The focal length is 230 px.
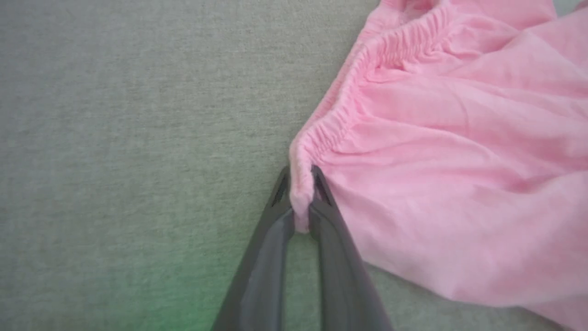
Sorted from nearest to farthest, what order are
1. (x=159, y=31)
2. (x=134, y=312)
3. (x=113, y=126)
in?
(x=134, y=312) → (x=113, y=126) → (x=159, y=31)

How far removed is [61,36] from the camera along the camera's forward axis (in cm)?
12.6

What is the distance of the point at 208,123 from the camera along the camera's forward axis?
111 millimetres

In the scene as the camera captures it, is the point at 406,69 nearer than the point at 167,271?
No

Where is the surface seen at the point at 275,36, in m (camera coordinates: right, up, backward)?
(-0.011, 0.075, -0.139)

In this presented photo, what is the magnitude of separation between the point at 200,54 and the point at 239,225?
99 millimetres

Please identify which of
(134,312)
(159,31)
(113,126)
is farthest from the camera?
(159,31)

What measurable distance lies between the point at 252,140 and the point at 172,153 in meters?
0.038

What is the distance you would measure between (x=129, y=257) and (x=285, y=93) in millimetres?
104

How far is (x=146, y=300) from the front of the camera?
0.083 m

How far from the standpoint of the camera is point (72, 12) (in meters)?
0.135

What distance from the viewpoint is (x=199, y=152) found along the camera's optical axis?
0.105 meters

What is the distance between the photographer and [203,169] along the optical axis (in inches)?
4.04

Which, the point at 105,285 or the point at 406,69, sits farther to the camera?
the point at 406,69

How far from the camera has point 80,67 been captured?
118 mm

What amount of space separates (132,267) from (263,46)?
12.9 cm

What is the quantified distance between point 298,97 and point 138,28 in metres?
0.107

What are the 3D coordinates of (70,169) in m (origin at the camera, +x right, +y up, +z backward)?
(-0.100, -0.006, -0.097)

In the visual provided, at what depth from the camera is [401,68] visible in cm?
15.1

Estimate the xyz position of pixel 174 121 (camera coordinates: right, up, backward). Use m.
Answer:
(-0.058, 0.017, -0.110)

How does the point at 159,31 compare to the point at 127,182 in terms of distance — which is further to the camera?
the point at 159,31

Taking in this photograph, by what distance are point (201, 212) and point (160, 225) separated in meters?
0.017

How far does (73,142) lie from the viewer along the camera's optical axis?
10.2cm
